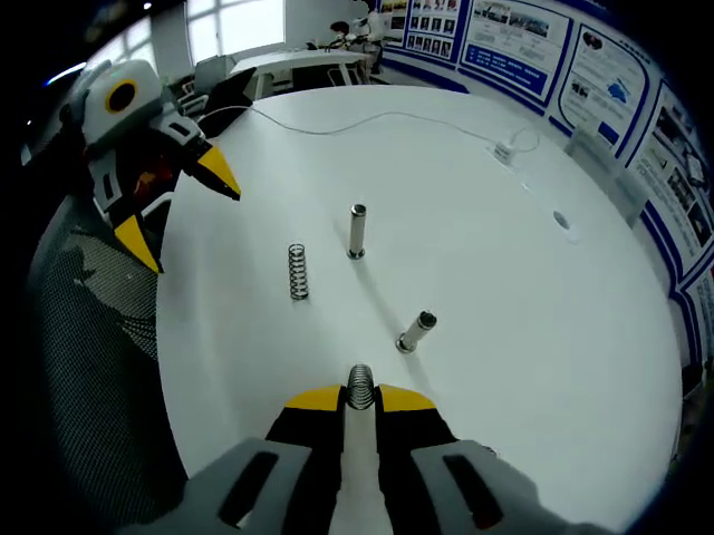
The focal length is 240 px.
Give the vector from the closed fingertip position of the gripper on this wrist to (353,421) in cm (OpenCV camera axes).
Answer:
(-1.0, 4.6, 2.5)

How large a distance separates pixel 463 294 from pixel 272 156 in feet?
1.078

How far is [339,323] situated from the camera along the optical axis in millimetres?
190

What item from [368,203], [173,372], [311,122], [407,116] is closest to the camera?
[173,372]

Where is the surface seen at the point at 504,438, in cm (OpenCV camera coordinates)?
(12.5, 14.2, 14.0)

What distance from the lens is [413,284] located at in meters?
0.213

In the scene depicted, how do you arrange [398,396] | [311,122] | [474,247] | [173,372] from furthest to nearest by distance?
1. [311,122]
2. [474,247]
3. [173,372]
4. [398,396]

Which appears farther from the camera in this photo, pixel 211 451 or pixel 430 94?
pixel 430 94

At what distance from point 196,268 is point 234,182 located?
118mm

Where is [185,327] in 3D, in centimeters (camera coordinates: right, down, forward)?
(-16.6, 4.9, 17.5)

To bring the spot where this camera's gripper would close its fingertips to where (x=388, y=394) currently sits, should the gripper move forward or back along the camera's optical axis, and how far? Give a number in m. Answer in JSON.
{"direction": "back", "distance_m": 0.030}

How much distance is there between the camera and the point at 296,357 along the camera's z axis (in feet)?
0.568

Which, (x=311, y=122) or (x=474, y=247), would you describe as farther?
(x=311, y=122)

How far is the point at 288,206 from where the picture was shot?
25.6cm

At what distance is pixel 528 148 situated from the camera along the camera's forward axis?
45.2 cm

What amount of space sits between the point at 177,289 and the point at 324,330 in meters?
0.165

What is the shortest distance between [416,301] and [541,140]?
82.7 cm

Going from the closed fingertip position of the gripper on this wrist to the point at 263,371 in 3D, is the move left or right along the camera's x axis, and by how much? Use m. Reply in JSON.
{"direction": "left", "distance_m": 0.081}

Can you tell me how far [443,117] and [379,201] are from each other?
39.8 centimetres

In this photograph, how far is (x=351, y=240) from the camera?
20.5cm

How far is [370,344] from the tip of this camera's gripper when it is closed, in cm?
5.8

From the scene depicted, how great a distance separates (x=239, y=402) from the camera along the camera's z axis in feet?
0.488

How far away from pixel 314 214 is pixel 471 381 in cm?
22.8

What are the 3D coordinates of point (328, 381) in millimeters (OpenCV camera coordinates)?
(-25, 81, 166)

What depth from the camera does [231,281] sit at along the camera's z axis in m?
0.203

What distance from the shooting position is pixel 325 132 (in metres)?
0.364

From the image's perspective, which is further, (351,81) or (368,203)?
(351,81)
